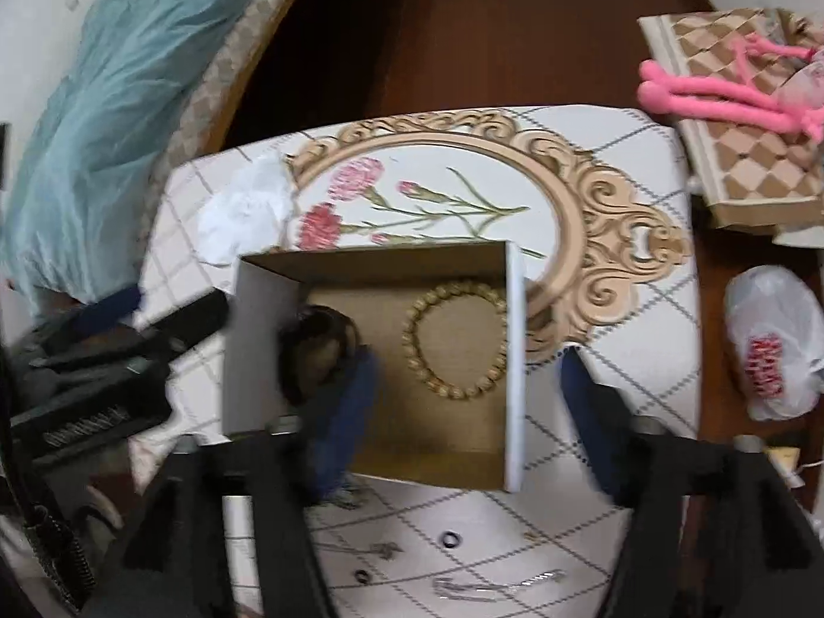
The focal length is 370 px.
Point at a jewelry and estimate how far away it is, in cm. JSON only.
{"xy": [450, 290], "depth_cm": 23.6}
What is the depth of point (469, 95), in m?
0.85
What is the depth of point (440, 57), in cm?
90.8
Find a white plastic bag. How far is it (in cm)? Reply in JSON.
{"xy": [776, 322], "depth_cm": 43.6}
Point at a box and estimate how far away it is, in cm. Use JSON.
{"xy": [427, 437], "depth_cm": 21.9}
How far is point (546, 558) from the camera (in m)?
0.18
